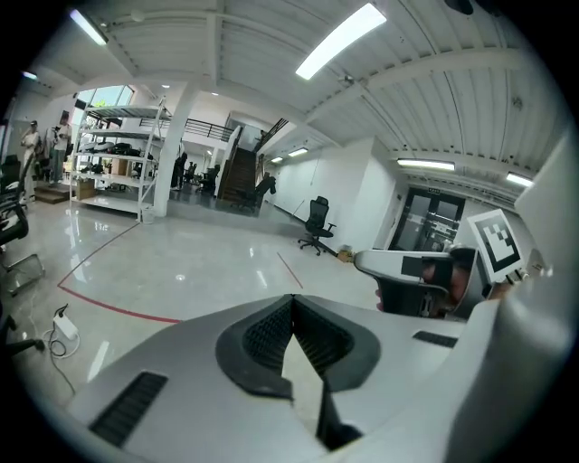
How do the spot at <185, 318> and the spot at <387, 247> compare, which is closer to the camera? the spot at <185, 318>
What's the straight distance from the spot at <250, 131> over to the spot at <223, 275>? about 8.6 m
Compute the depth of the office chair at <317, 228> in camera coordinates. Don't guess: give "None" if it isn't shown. about 2.8 m
